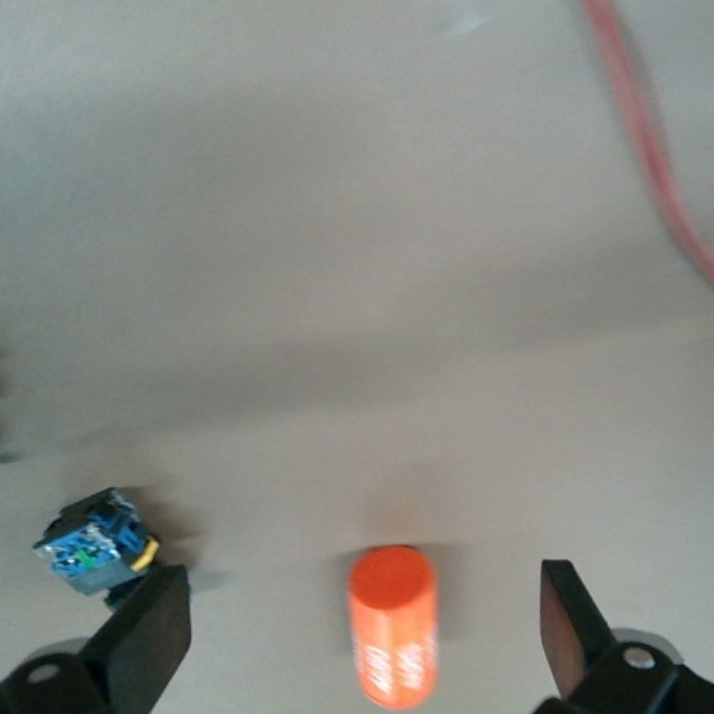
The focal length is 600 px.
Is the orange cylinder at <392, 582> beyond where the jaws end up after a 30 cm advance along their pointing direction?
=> no
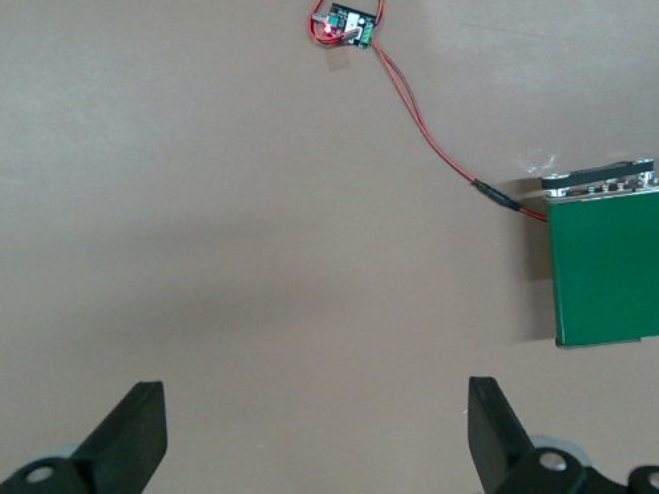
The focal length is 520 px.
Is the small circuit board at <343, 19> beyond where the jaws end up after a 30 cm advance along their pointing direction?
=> yes
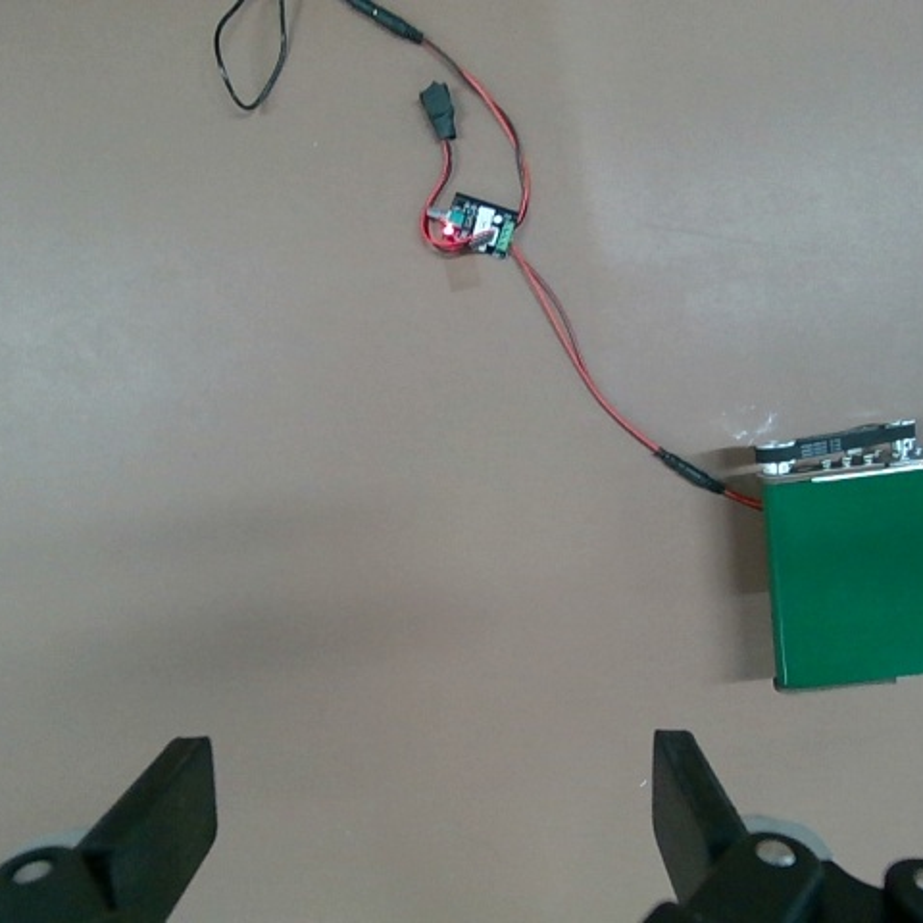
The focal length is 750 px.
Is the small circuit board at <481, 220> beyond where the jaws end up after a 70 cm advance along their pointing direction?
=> no
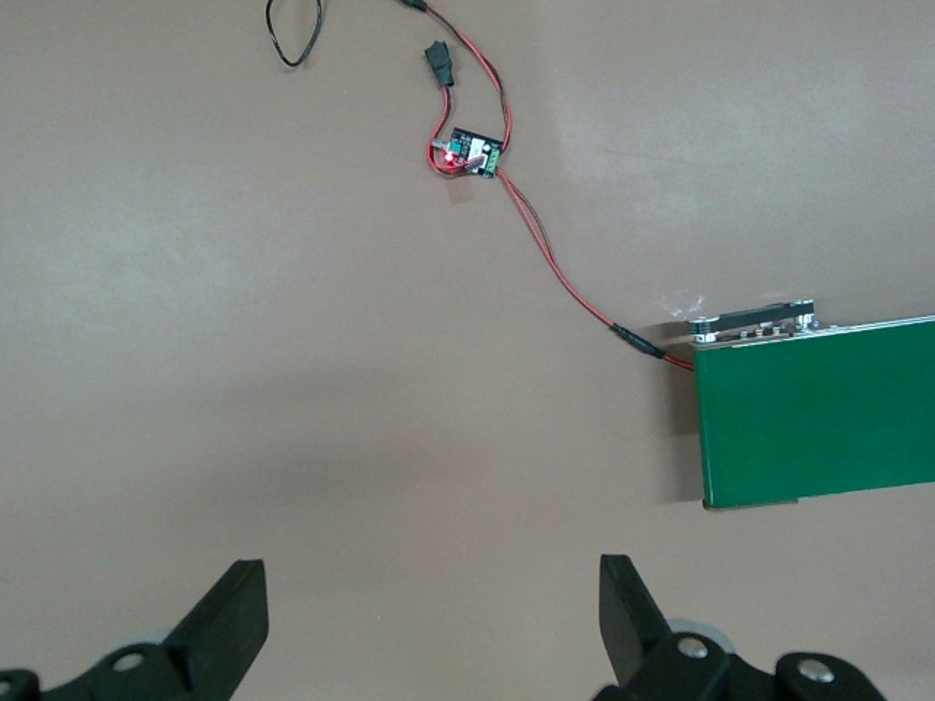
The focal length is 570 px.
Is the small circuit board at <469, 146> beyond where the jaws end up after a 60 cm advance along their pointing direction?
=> no
